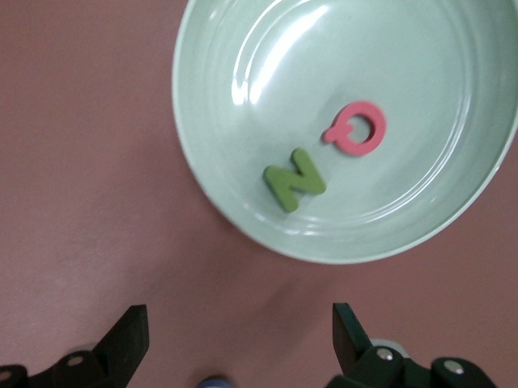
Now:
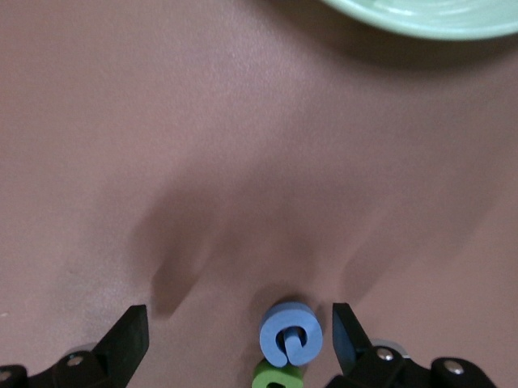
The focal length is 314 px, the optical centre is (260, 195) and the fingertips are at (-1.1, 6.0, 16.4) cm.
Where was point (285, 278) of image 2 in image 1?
[212, 364]
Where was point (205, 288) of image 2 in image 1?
[165, 355]
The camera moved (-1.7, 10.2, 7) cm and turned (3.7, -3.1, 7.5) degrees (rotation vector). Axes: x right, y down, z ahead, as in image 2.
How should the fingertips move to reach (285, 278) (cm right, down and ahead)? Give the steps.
Match in image 1: (212, 364)
Lens distortion: small
Corrected for the turn = (212, 364) rotated by (-3.7, 3.1, -7.5) degrees = (252, 394)
Shift in y = 394 - 278 = 116 px
Pixels from centre = 394 - 195 = 199 px
Depth = (focal length · move down - pixels from centre · move ahead) / shift = (314 · 10.2 - 199 · 7) / 116 = (3202.8 - 1393) / 116 = 1809.8 / 116 = 15.6 cm
Right of the camera = (x - centre x) · depth / focal length = (285 - 260) · 15.6 / 314 = 1.2 cm
Down from the camera = (y - centre y) · depth / focal length = (278 - 195) · 15.6 / 314 = 4.1 cm
From the fingertips = (right, down, depth) - fingertips = (1.2, 4.1, 15.6) - (-1.1, 6.0, 16.4) = (2.3, -1.9, -0.8) cm
Between the fingers? no
